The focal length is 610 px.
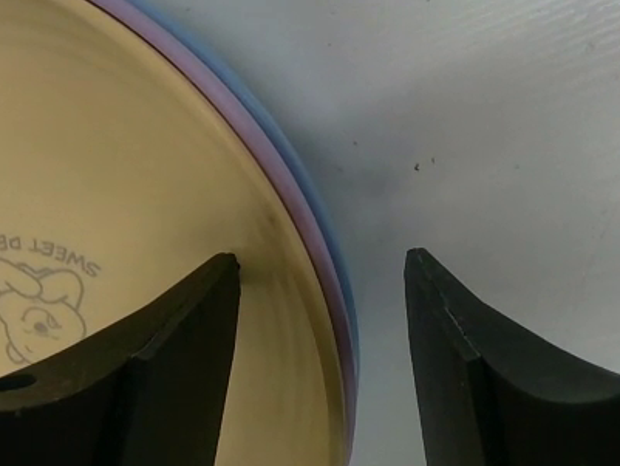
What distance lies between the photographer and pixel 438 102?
150 millimetres

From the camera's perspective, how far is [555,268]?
0.157 metres

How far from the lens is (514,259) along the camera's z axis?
6.28 inches

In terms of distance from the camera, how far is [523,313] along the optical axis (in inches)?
6.47

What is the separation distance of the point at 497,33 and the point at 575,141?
0.033m

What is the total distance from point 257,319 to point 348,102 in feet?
0.195

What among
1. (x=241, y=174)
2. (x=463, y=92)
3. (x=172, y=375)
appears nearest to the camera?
(x=172, y=375)

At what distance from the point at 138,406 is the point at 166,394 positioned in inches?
0.44

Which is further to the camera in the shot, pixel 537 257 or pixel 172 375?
pixel 537 257

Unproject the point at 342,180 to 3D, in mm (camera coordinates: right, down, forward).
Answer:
(9, -14, 165)

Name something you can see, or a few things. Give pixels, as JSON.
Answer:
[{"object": "blue plate", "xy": [336, 250]}]

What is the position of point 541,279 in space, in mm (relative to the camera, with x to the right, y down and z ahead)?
(61, 12, 160)

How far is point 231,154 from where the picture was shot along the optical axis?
0.378 ft

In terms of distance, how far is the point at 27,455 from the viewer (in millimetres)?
55

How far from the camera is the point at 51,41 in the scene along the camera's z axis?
0.457 ft

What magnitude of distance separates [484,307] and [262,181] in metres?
0.046

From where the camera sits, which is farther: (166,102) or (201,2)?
(201,2)

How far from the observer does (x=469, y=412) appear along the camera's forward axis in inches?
2.96
